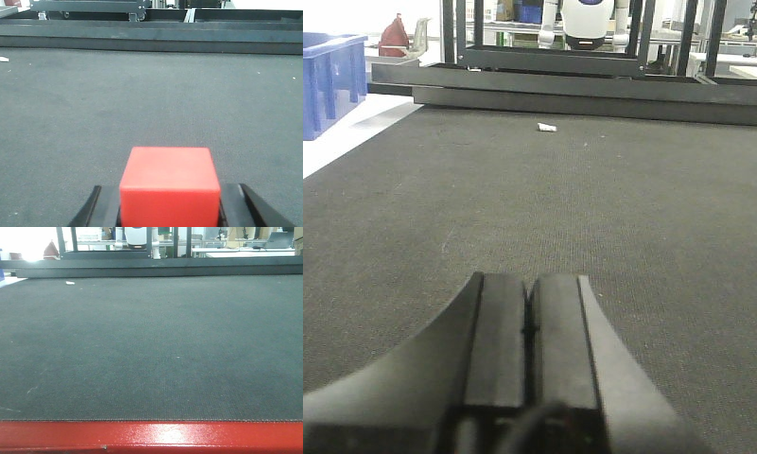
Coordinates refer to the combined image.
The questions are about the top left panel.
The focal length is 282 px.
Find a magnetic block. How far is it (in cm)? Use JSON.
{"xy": [170, 205], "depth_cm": 10.0}
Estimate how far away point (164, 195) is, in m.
0.096
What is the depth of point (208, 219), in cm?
10.3
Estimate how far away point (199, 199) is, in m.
0.098
